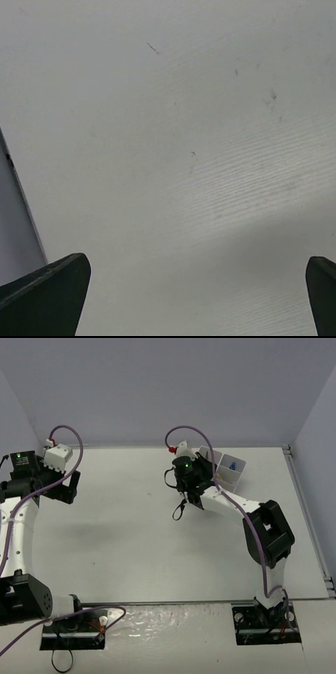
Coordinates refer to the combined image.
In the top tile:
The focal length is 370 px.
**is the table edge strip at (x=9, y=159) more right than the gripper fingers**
No.

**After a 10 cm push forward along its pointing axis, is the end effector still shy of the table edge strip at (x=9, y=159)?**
Yes.

